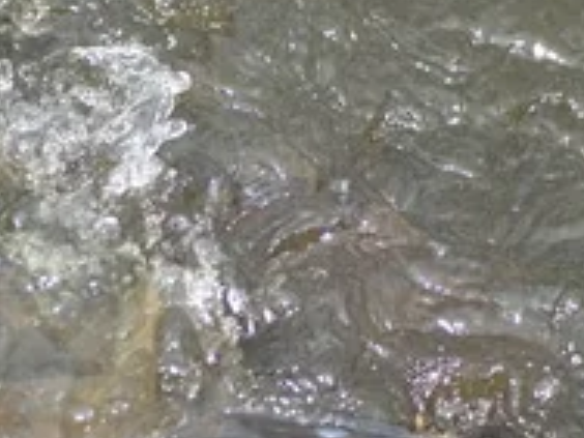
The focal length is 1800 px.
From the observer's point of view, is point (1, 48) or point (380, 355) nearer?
point (380, 355)

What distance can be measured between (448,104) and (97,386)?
3.31 ft

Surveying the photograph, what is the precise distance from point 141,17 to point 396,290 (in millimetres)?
993

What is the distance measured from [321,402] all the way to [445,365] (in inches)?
9.8

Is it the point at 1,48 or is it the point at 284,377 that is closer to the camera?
the point at 284,377

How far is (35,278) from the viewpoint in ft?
12.2

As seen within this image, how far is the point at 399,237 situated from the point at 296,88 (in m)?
0.49

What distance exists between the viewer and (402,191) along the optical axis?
12.4 feet

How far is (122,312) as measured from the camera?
3659 mm

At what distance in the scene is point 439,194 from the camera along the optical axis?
3784 mm

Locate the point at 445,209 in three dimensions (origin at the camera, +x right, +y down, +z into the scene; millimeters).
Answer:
(317, -19, 3757)

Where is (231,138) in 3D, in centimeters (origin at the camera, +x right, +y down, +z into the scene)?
(-13, -18, 392)

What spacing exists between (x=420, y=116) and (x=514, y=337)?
0.61 metres

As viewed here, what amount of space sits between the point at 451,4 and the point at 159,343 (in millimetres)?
1080

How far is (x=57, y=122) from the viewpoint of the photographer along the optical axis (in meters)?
3.95

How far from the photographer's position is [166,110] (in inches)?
156

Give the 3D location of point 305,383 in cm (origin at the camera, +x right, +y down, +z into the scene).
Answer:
(3, 32, 347)

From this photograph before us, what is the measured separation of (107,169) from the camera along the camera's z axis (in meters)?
3.87

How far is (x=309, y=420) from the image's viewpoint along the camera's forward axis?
3.17 metres

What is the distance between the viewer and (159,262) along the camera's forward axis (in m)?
3.72
